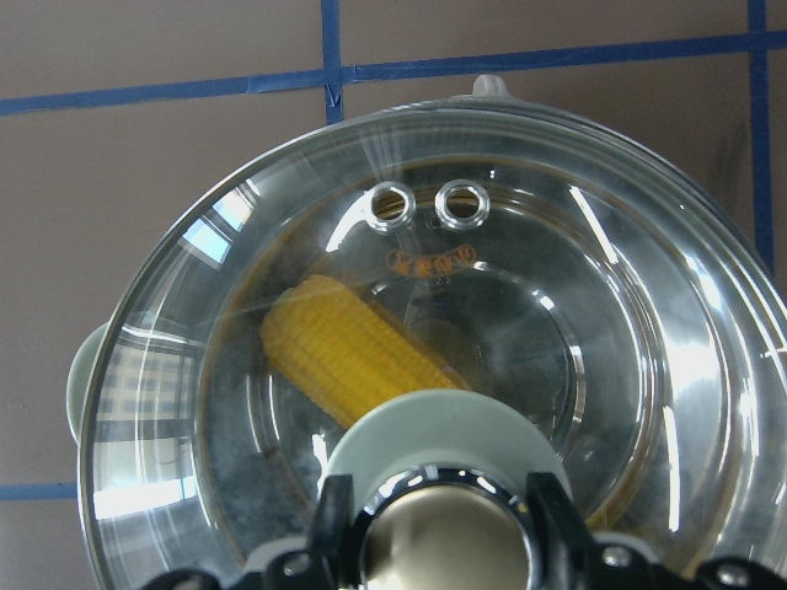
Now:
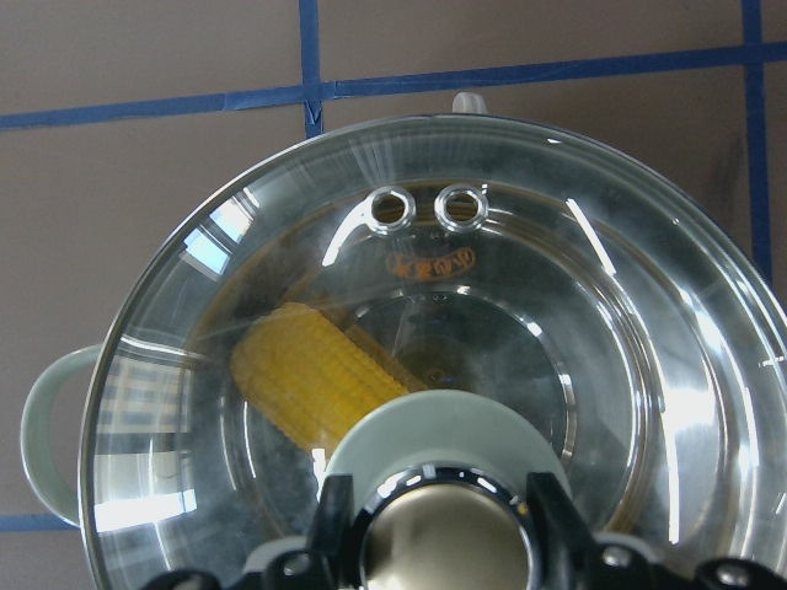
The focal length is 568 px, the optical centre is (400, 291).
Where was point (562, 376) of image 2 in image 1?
[573, 348]
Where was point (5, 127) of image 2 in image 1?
[33, 108]
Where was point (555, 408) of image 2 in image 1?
[565, 378]
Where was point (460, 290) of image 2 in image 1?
[476, 266]
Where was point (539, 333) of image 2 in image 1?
[551, 307]
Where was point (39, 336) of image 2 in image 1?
[67, 311]
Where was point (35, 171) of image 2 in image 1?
[62, 151]
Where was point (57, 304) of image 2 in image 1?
[84, 280]
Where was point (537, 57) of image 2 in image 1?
[551, 43]
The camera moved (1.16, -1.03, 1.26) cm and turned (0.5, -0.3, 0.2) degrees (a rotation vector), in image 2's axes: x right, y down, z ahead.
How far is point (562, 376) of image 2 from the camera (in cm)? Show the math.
In image 1: (573, 348)
Lens distortion: small
Without the rotation = (573, 348) rotated by (-0.5, 0.3, -0.2) degrees = (577, 352)
Shift in y = 352 - 376 = -24 px
Pixels from centre = 352 - 291 = 61 px
Depth = (focal length * move down - pixels from centre * move ahead) / shift = (568 * (-1.03) - 61 * 1.26) / (-24) = (-585.04 - 76.86) / (-24) = -661.9 / (-24) = 27.6 cm
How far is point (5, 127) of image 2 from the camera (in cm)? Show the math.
In image 1: (33, 108)
Lens distortion: small
Without the rotation = (33, 108) rotated by (-0.5, 0.3, -0.2) degrees = (38, 115)
Shift in x = 38 - 5 = 33 px
Pixels from centre = 38 - 400 = -362 px
Depth = (focal length * move right - pixels from centre * move ahead) / shift = (568 * 1.16 - (-362) * 1.26) / 33 = (658.88 - (-456.12)) / 33 = 1115 / 33 = 33.8 cm
